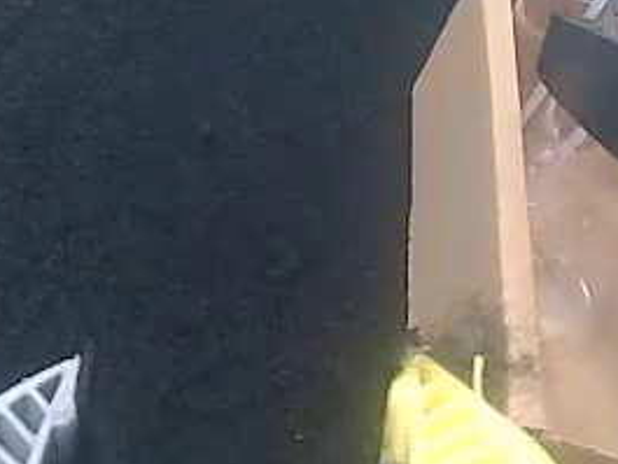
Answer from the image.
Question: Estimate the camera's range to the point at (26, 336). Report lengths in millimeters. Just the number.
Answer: 219

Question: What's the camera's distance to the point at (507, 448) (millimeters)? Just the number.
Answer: 121

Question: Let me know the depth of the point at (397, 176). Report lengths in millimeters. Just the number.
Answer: 289

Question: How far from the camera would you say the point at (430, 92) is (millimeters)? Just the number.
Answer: 296

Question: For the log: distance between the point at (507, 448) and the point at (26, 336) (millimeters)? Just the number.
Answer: 127

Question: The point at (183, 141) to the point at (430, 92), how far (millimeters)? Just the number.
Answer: 73

